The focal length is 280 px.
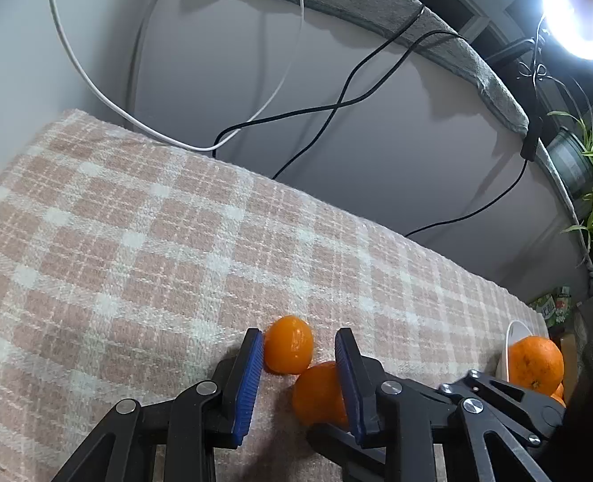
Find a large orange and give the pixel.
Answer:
(535, 364)

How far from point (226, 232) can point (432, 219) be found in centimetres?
39.1

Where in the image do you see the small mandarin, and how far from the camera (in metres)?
(289, 345), 0.117 metres

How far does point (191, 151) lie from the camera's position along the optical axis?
0.177 meters

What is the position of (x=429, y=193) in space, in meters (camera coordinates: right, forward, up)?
(0.206, 0.388, 0.078)

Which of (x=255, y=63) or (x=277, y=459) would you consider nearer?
(x=277, y=459)

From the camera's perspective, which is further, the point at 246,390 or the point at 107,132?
the point at 107,132

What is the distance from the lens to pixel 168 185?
6.01 inches

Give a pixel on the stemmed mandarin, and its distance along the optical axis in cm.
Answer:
[318,393], 10.3 cm

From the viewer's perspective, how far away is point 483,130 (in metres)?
0.289

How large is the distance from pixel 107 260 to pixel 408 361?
7.61 inches

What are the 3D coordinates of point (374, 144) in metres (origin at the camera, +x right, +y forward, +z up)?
(0.101, 0.333, 0.127)

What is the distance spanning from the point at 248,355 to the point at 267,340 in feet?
0.091

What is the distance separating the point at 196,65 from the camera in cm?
24.9

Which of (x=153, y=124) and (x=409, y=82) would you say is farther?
(x=153, y=124)

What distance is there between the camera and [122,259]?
0.379ft

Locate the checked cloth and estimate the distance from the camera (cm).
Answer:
(128, 246), 12.1 cm

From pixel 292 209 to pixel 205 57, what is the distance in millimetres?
214

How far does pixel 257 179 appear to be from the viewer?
18.9 cm

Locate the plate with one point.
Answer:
(511,339)

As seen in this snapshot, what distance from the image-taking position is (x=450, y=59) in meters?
0.217

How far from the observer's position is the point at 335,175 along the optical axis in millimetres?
376
